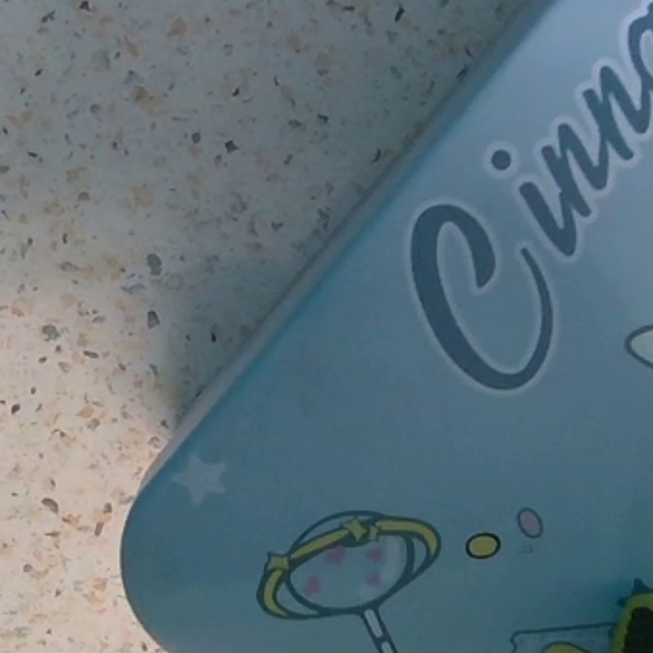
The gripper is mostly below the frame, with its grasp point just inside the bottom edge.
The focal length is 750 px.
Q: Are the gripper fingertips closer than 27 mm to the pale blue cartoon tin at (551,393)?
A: No
